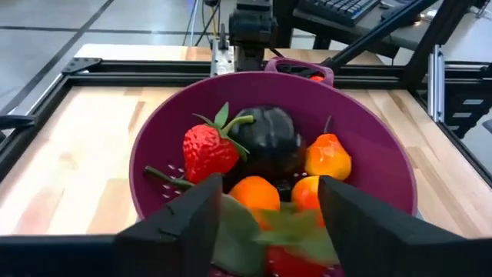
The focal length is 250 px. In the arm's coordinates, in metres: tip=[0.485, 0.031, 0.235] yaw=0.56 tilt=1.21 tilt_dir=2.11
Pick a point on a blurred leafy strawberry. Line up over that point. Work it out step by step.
Blurred leafy strawberry: pixel (288, 254)
Going straight down, the gripper lands at: (265, 225)
Gap right in the image ≈ 0.011 m
Gap up in the image ≈ -0.014 m
Image right, in the arm's axes = (cos(yaw), sin(yaw)) = (cos(0.56), sin(0.56)) = (0.847, 0.531)
Image up, in the arm's axes = (-sin(yaw), cos(yaw)) = (-0.531, 0.847)
Move = gap right × image right + gap up × image up = 0.011 × (0.847, 0.531) + (-0.014) × (-0.531, 0.847) = (0.017, -0.006) m
New position = tip + move = (0.485, 0.031) + (0.017, -0.006) = (0.502, 0.025) m
Distance to move = √(0.017² + (-0.006)²) = 0.018 m
Lined up before the move (within 0.02 m)? 0.018 < 0.02, so yes
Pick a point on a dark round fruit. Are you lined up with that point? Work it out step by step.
Dark round fruit: pixel (264, 138)
Going straight down, the gripper lands at: (265, 225)
Gap right in the image ≈ 0.002 m
Gap up in the image ≈ 0.052 m
Image right, in the arm's axes = (cos(yaw), sin(yaw)) = (cos(0.56), sin(0.56)) = (0.847, 0.531)
Image up, in the arm's axes = (-sin(yaw), cos(yaw)) = (-0.531, 0.847)
Move = gap right × image right + gap up × image up = 0.002 × (0.847, 0.531) + 0.052 × (-0.531, 0.847) = (-0.026, 0.045) m
New position = tip + move = (0.485, 0.031) + (-0.026, 0.045) = (0.459, 0.076) m
Distance to move = √((-0.026)² + 0.045²) = 0.052 m
Lined up (within 0.02 m)? 0.052 ≥ 0.02, so no
